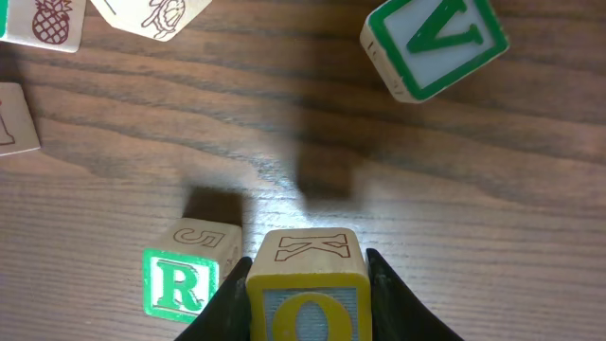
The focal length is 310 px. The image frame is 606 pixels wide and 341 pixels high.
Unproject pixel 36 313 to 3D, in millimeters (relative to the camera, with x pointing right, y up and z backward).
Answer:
(-145, -79, -168)

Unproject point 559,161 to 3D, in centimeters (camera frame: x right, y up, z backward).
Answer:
(10.0, 0.3, -11.7)

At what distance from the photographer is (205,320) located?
0.202 ft

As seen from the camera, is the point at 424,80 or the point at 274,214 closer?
the point at 424,80

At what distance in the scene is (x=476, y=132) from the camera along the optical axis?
0.389 feet

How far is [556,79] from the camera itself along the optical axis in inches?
4.37

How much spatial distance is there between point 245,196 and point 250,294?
0.209 ft

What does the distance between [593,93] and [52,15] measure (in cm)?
20.1

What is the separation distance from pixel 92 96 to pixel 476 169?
0.166 m

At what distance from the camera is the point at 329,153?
128 millimetres

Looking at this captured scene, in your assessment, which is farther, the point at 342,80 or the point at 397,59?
the point at 342,80

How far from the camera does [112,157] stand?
0.461ft

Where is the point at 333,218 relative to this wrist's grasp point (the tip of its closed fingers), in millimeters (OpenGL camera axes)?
(15, 13, -39)

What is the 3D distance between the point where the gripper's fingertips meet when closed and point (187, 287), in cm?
4.8

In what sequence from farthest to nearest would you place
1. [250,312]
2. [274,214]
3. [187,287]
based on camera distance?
[274,214] > [187,287] > [250,312]

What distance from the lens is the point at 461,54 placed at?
8.6 centimetres

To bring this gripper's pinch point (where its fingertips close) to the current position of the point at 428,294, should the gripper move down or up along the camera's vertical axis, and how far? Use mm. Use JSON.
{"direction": "down", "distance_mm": 21}

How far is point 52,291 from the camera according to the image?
163mm

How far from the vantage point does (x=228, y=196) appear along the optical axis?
13.8 centimetres

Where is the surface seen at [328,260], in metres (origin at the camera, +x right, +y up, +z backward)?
(0.007, -0.024, -0.080)

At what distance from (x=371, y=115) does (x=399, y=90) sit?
22 millimetres

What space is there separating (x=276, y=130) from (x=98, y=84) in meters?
0.081

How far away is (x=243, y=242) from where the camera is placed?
142 millimetres

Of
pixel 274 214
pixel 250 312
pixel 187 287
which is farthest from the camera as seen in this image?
pixel 274 214

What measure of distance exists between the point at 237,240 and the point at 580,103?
0.143m

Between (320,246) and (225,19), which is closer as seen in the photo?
(320,246)

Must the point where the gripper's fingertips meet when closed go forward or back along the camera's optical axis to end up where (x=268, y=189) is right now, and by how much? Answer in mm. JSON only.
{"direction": "forward", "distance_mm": 40}
